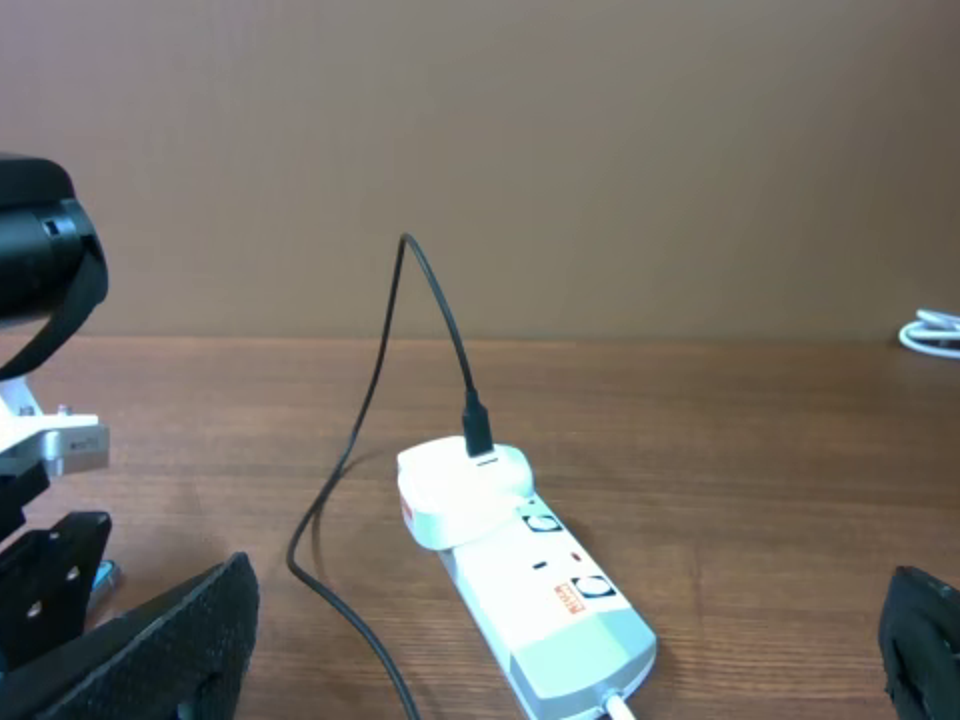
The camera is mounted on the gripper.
**how far left-right is the white plug near (463,491) relative to the hand
Roughly is fine.**
For the white plug near (463,491): 6 centimetres left.

**Going 48 centimetres along the direction the fingers point: short of the white plug near (463,491) still?**
no

